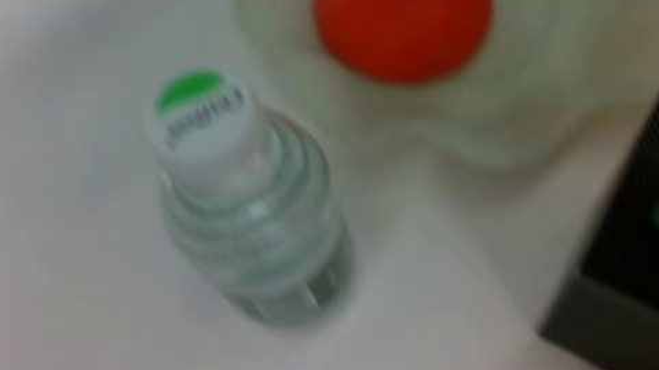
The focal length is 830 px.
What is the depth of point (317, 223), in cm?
27.6
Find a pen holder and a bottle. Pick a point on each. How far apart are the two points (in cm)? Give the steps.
Pen holder: pixel (650, 297), depth ~ 24.6 cm
Bottle: pixel (245, 207), depth ~ 25.1 cm
Offset in the image plane ~ 12.1 cm
Depth offset = 25.1 - 24.6 = 0.5 cm
Total distance = sqrt(offset in the image plane**2 + depth offset**2) = sqrt(12.1**2 + 0.5**2) = 12.1 cm
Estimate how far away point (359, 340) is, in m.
0.35
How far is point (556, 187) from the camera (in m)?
0.38
